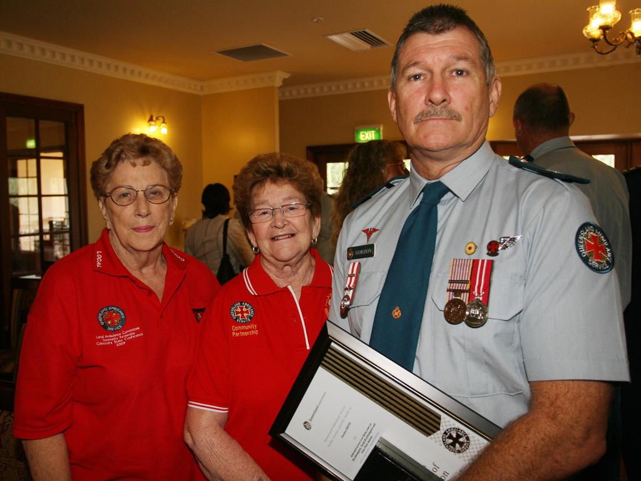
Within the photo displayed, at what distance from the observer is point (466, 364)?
3.50 ft

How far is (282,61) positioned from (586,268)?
6.82 meters

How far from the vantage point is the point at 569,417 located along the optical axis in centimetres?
93

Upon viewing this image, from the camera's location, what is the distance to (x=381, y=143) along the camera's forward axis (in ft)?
9.21

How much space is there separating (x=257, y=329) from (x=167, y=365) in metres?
0.32

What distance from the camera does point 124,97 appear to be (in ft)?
24.1

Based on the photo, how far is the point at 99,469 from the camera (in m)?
1.55

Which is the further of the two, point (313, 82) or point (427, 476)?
point (313, 82)

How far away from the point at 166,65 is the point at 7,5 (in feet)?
8.71

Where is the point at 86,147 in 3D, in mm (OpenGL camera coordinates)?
(-3200, 1269, -6801)

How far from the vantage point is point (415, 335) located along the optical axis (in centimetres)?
114

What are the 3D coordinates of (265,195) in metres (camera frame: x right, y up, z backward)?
(-0.19, 0.16, -1.75)

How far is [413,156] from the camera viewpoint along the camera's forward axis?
130 cm

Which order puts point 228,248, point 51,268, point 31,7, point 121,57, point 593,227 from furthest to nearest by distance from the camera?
point 121,57 → point 31,7 → point 228,248 → point 51,268 → point 593,227

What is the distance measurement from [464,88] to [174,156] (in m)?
1.05

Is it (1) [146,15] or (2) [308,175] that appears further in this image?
(1) [146,15]

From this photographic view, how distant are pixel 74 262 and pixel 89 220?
5.77 meters

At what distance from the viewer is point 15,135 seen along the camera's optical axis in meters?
6.01

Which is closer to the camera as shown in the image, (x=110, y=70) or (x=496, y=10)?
(x=496, y=10)

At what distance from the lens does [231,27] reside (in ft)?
18.4

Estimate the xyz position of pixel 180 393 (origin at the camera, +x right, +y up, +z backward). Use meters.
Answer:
(-0.46, -0.50, -1.63)

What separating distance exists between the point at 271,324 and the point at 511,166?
0.88 meters

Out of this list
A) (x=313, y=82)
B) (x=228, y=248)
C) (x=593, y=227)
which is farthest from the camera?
(x=313, y=82)
